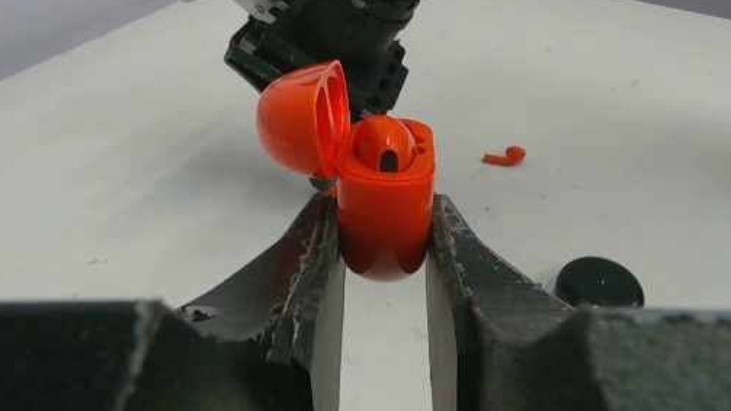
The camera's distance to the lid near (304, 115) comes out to 5in.
